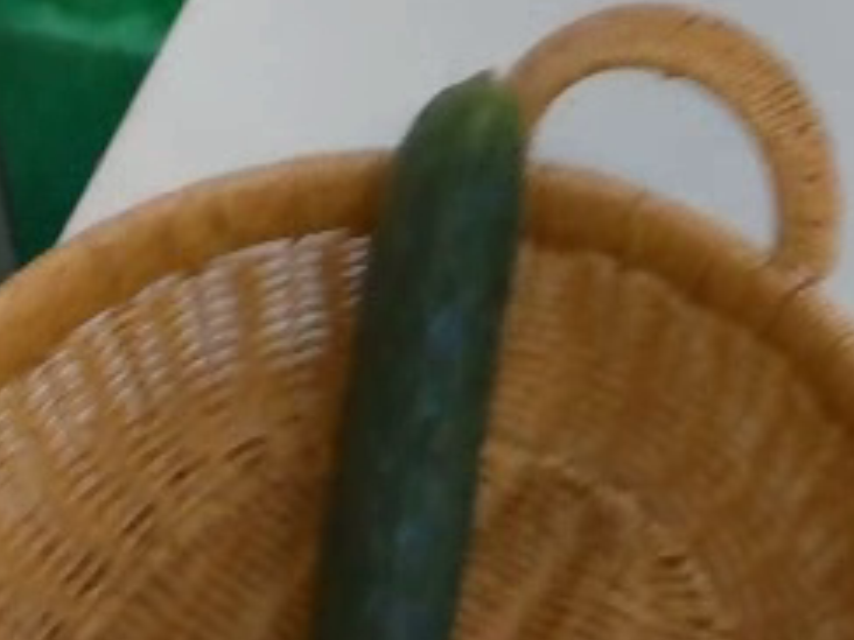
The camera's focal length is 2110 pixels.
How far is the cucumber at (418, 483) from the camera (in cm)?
52.8
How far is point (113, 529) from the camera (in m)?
0.570
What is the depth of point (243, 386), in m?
0.595
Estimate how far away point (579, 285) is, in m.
0.587
